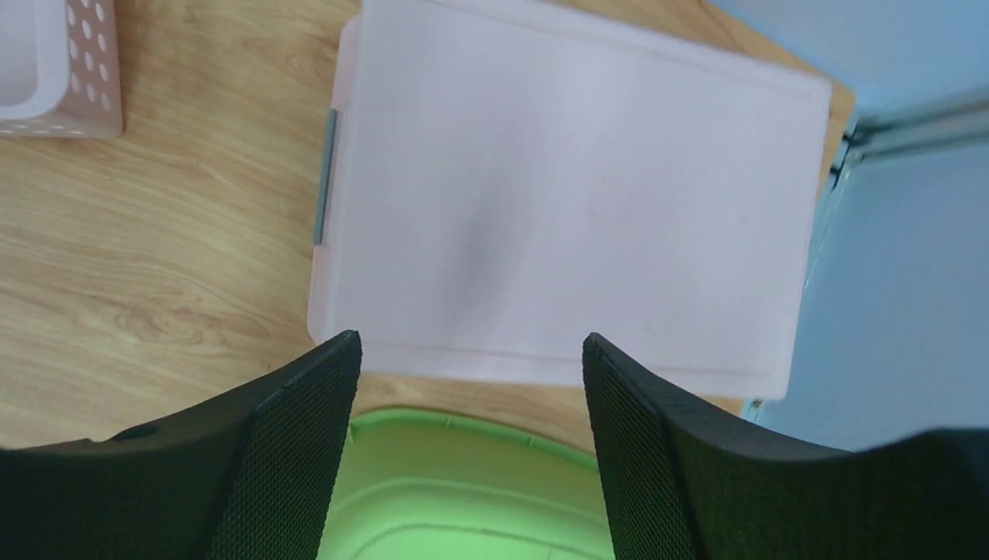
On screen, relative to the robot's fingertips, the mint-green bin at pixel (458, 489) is lower.
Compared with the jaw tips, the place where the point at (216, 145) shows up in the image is higher.
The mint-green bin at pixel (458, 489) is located 15.0 cm from the end effector's fingertips.
